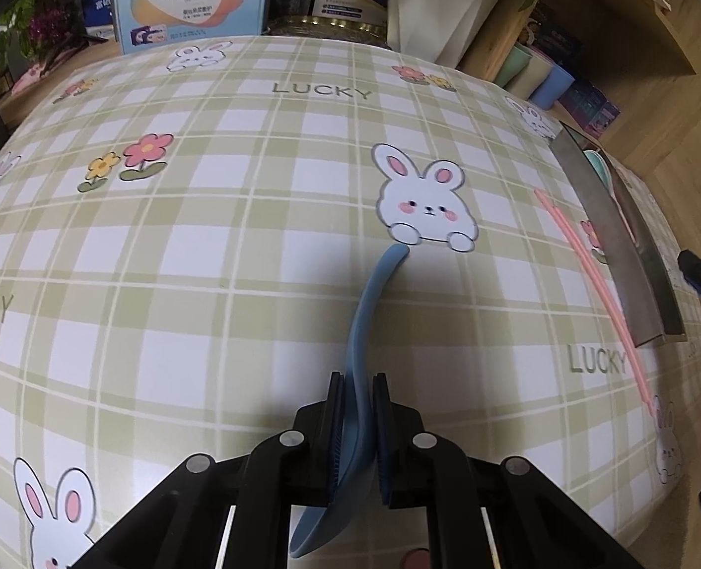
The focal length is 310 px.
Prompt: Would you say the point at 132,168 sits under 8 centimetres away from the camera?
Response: Nope

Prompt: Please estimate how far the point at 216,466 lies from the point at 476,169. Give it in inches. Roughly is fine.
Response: 10 inches

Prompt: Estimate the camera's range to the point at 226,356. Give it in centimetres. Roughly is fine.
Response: 13 centimetres

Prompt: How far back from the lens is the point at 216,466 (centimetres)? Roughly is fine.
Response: 7 centimetres

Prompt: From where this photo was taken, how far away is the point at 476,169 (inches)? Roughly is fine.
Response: 9 inches

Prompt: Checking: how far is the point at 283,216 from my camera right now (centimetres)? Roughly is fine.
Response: 17 centimetres

